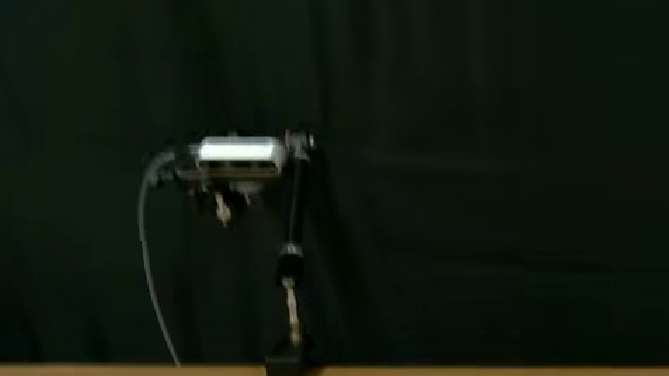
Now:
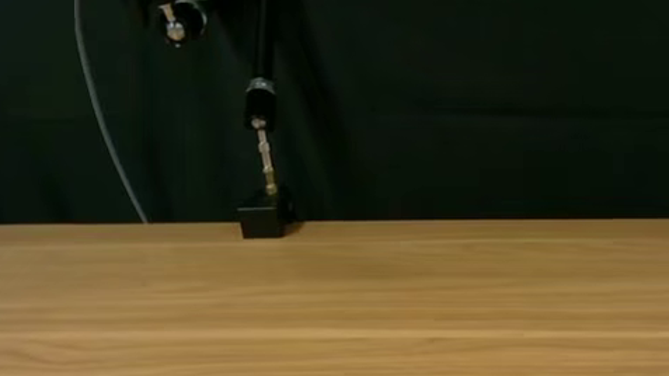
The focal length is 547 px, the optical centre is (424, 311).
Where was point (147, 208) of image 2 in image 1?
[179, 349]
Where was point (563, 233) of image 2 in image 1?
out of view
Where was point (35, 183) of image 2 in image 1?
[79, 323]
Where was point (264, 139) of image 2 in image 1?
[292, 296]
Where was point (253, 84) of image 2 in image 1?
[284, 249]
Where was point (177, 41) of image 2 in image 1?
[225, 222]
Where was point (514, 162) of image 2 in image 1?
[517, 311]
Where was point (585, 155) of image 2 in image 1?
[582, 306]
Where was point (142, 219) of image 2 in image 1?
[175, 361]
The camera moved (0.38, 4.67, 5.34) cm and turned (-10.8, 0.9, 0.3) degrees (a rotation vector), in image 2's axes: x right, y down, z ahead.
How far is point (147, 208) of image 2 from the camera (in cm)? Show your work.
Match in image 1: (179, 349)
Lens distortion: small
With the camera's turn undone = (179, 349) rotated by (10.8, -0.9, -0.3) degrees = (167, 247)
Parallax in y = 247 - 208 = 39 px
Pixels from centre = 247 - 311 = -64 px
Depth = (focal length × move down - pixels from centre × move ahead) / parallax = (547 × 4.67 - (-64) × 5.34) / 39 = (2554.49 - (-341.76)) / 39 = 2896.25 / 39 = 74.3 cm
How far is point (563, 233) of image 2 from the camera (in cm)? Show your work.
Match in image 1: out of view, so can't triangulate
Depth by eye ≈ 56.9 cm
